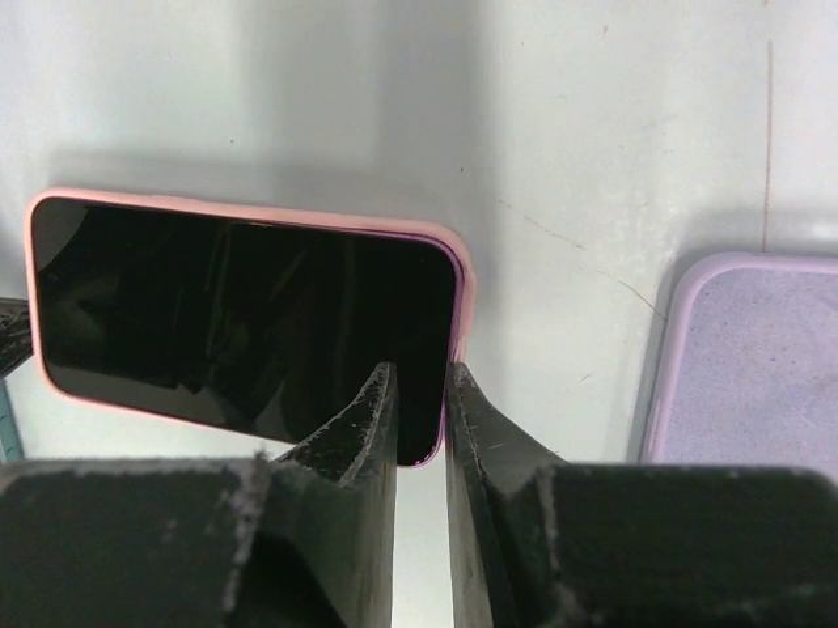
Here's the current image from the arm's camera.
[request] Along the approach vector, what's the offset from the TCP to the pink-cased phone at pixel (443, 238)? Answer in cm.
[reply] 2.8 cm.
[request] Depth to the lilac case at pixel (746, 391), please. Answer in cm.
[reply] 14.3 cm.
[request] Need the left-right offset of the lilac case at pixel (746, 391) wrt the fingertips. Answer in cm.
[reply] Right: 9.2 cm.
